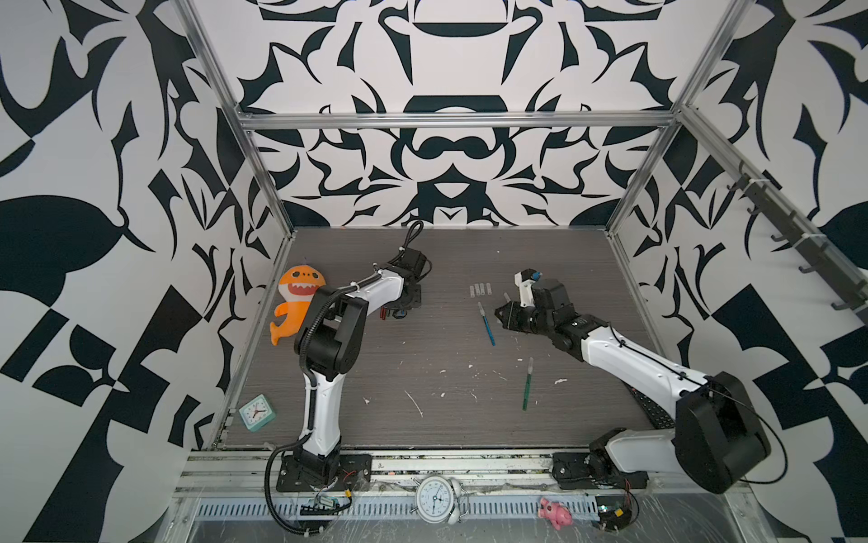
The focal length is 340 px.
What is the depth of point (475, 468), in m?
0.769
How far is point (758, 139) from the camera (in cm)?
71.6
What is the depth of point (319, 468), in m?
0.642
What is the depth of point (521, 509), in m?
0.716
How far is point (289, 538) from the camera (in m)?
0.686
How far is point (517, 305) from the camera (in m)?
0.774
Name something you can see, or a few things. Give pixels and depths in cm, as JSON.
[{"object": "green knife", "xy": [530, 369], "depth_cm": 89.7}, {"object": "pink pig toy", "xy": [555, 512], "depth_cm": 68.9}, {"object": "green circuit board", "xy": [613, 516], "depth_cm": 71.4}, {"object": "blue knife", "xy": [489, 331], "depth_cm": 97.6}, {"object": "small teal square clock", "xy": [257, 413], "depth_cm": 81.4}, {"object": "black corrugated cable", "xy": [304, 434], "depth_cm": 63.4}]
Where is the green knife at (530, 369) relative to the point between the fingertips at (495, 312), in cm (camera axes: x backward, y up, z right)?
-2.6, -15.0, 9.7
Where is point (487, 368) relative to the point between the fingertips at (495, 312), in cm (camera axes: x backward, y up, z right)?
-3.9, -15.2, -1.4
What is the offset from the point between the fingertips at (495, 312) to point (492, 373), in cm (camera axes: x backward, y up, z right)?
-3.6, -16.5, -0.2
